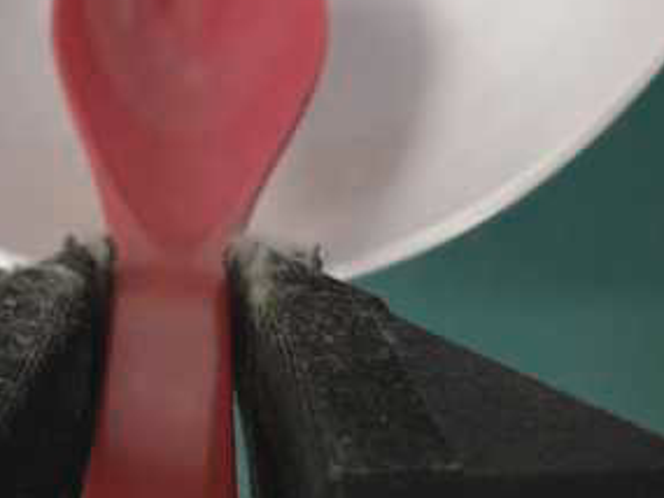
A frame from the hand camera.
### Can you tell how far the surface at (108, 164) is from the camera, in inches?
about 7 in

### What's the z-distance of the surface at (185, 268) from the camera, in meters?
about 0.16 m

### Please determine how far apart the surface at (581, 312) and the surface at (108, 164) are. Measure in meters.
about 0.11 m

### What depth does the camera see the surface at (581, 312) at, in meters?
about 0.26 m

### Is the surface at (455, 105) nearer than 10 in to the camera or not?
yes

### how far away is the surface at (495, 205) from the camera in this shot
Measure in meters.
about 0.19 m

